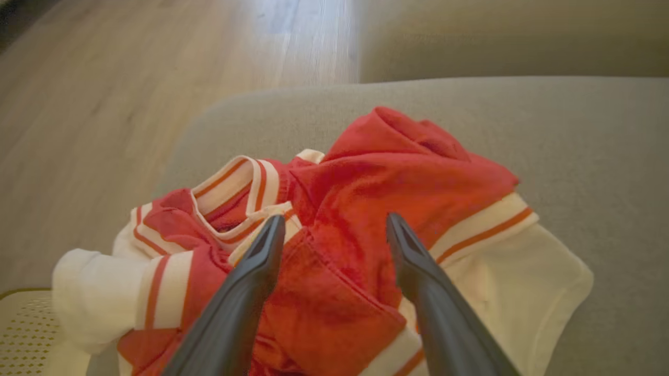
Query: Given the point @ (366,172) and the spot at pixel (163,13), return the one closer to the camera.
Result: The point @ (366,172)
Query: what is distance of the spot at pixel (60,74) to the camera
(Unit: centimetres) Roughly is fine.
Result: 105 cm
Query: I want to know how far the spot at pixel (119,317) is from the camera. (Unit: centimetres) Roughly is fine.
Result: 12 cm
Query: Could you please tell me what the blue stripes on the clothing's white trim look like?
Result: The stripes on the white trim are actually red, not blue.
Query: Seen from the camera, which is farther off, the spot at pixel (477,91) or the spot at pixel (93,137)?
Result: The spot at pixel (93,137)
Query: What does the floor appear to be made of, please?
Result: Wood or wood-look planks
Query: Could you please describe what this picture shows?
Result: Two dark gripper fingers reach toward crumpled red and white clothing with striped trim on a grayish cushioned surface, with a wood-look floor and part of a pale perforated basket also in view.
